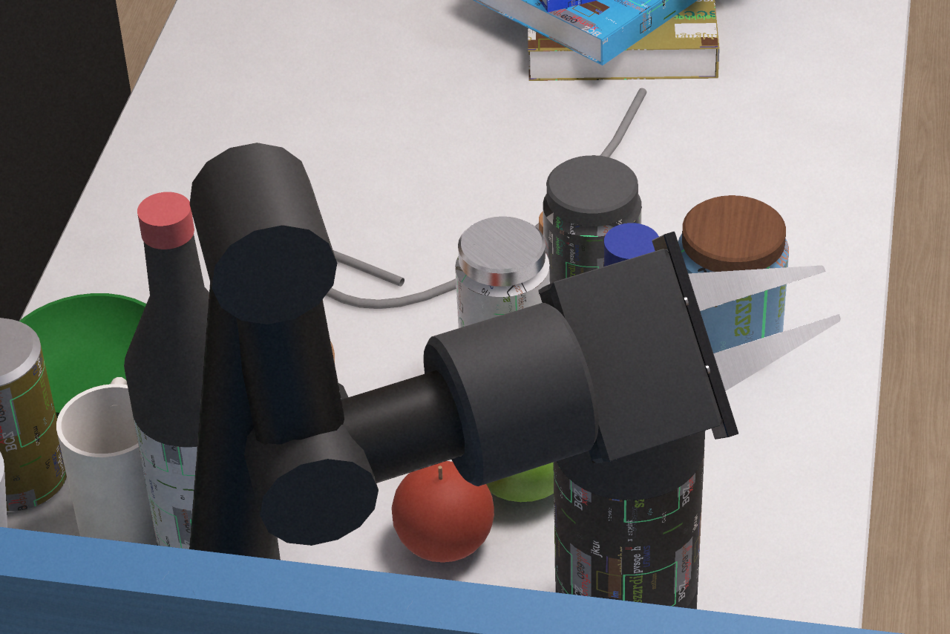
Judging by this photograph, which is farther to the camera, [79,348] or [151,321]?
[79,348]

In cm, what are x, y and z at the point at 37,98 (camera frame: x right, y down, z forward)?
(-43.9, -21.9, 229.7)

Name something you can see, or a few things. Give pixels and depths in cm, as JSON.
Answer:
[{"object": "mug", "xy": [105, 477], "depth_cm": 142.9}]

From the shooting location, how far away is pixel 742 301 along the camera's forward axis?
1550mm

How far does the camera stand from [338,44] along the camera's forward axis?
190.9 centimetres

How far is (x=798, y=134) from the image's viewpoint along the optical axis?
1.798 m

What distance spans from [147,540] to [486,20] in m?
0.639

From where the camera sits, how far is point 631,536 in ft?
4.338

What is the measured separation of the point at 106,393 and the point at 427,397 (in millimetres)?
469

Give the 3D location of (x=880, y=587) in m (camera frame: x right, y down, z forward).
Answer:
(0.449, 0.299, 2.534)

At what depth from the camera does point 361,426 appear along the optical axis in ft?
3.412

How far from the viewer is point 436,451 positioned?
3.448 ft

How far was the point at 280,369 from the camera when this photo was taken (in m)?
1.008

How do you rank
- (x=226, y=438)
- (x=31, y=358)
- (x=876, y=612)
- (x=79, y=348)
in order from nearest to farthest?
(x=226, y=438) → (x=31, y=358) → (x=79, y=348) → (x=876, y=612)

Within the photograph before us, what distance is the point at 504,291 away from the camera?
1.480 m

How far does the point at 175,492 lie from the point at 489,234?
273mm

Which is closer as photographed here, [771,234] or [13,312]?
[771,234]

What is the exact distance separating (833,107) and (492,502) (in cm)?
53.4
